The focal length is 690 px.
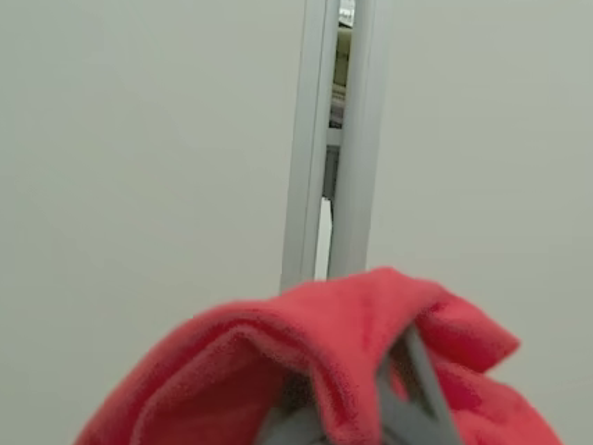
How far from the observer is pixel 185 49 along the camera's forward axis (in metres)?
0.602

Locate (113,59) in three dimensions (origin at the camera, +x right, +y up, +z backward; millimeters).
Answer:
(-151, 134, -596)

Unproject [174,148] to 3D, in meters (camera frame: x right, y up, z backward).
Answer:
(-0.104, 0.062, -0.605)

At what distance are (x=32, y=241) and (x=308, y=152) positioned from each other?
246mm

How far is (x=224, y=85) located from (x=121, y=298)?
20.4 cm

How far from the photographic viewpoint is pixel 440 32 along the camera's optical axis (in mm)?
621

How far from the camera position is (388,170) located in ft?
2.053

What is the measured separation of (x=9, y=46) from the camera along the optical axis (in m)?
0.585

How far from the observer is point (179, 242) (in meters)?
0.609

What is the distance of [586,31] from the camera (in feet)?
2.078

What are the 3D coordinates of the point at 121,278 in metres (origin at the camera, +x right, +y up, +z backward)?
(-0.151, -0.050, -0.605)

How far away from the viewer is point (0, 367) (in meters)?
0.596

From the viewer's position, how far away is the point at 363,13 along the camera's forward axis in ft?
2.025

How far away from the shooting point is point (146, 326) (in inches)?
23.93

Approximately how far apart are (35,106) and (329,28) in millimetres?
256
